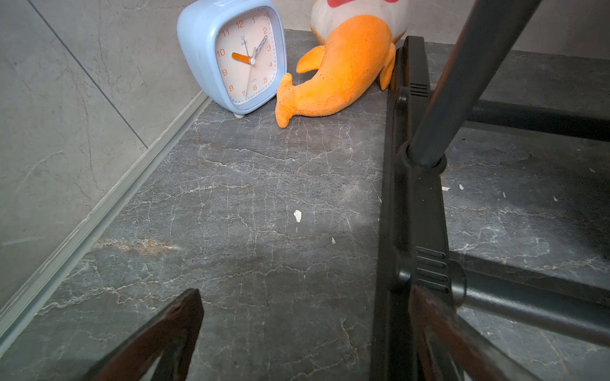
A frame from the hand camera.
[request] Give the depth of the surface at (117, 266) relative to the camera.
A: 0.05 m
B: 0.09 m
C: 0.16 m
[reply] C
[request] Which is the more distant of the surface at (478, 142) and the surface at (489, 304)?
A: the surface at (478, 142)
B: the surface at (489, 304)
[reply] A
[request] Next: depth of the surface at (530, 88) minus depth of the surface at (286, 219).
A: 0.27 m
B: 0.13 m
C: 0.09 m
D: 0.18 m
[reply] C
[request] I need to know: is the surface at (303, 275) nearer the camera than the surface at (248, 34) is?
A: No
B: Yes
[reply] B
[request] Say how far the surface at (478, 142) is from the surface at (286, 219).
A: 0.20 m
B: 0.38 m
C: 0.71 m
[reply] A
